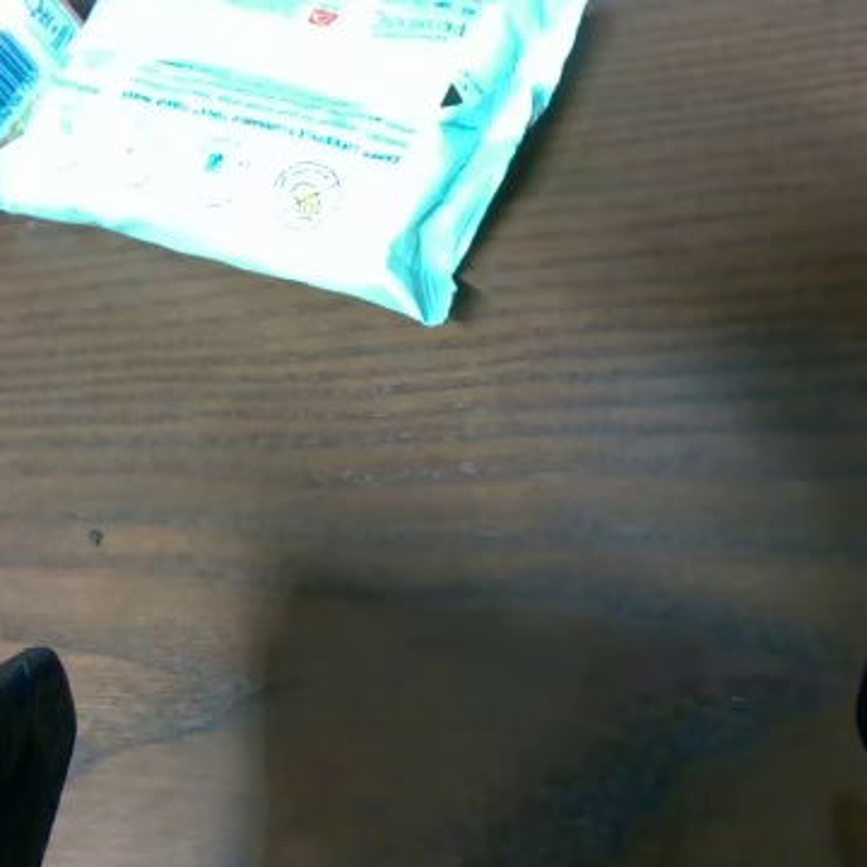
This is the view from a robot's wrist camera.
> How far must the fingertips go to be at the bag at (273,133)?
around 10.6 cm
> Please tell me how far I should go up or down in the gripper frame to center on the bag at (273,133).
up by 6.1 cm
